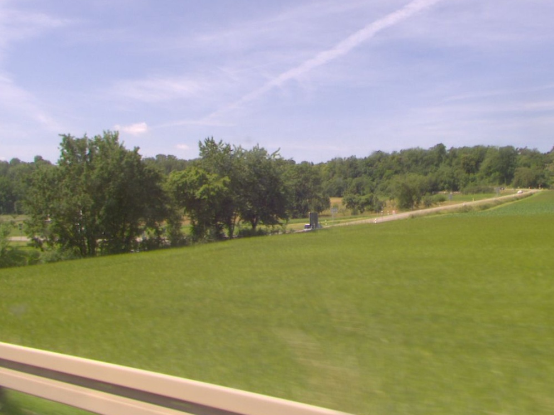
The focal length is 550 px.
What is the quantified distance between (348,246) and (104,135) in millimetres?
21767

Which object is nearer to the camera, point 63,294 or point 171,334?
point 171,334

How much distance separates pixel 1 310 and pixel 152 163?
31722 millimetres

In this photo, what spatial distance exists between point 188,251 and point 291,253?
9.42m

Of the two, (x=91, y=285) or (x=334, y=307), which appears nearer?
(x=334, y=307)

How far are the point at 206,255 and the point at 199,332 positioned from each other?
23729mm

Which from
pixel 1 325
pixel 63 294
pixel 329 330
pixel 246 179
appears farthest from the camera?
pixel 246 179

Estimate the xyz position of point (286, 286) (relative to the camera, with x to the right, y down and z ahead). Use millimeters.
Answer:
(381, 3035, 21748)

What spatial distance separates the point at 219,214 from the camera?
56.3 m

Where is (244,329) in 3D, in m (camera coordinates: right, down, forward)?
(-0.81, 2.94, 13.62)

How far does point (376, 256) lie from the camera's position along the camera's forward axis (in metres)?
31.0

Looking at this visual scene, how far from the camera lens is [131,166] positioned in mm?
43028

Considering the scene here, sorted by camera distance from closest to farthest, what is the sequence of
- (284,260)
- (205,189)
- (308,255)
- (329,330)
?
1. (329,330)
2. (284,260)
3. (308,255)
4. (205,189)

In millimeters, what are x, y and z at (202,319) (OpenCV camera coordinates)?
(-2043, 2953, 14973)

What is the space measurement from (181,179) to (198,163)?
14.3ft

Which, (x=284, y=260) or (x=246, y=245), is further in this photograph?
(x=246, y=245)

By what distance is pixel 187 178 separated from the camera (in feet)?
172

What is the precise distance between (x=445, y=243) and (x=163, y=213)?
23.3 m

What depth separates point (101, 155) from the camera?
43.3m

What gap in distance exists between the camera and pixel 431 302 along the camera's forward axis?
16.0 m

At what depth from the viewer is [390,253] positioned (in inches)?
1298

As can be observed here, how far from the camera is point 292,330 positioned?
42.7 ft

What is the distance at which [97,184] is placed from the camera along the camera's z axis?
137ft
